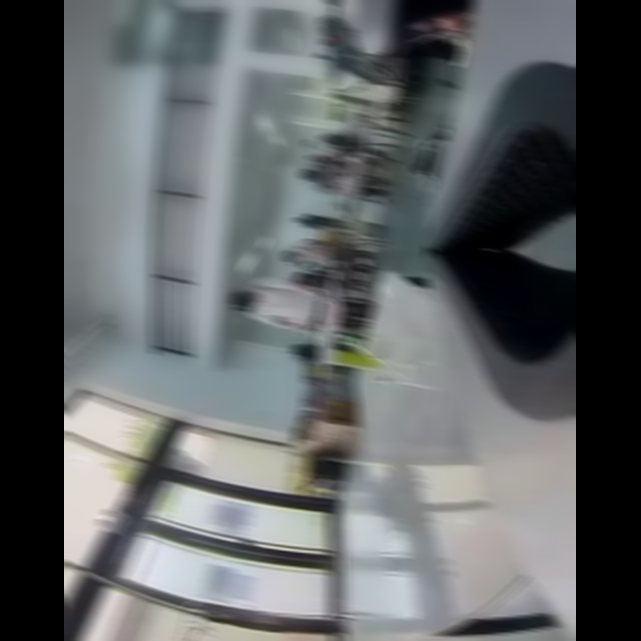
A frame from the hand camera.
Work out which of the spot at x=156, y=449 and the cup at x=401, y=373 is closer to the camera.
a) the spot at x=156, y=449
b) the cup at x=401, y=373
b) the cup at x=401, y=373
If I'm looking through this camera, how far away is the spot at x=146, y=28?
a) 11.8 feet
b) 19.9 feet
a) 11.8 feet
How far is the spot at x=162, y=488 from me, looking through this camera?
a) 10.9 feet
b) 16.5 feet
a) 10.9 feet
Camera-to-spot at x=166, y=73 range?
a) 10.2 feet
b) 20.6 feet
a) 10.2 feet
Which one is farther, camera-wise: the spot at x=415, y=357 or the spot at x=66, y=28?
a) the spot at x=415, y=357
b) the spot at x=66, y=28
b) the spot at x=66, y=28
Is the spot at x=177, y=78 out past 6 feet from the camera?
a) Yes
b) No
a) Yes
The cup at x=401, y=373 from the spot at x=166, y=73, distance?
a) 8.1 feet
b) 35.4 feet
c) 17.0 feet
c) 17.0 feet
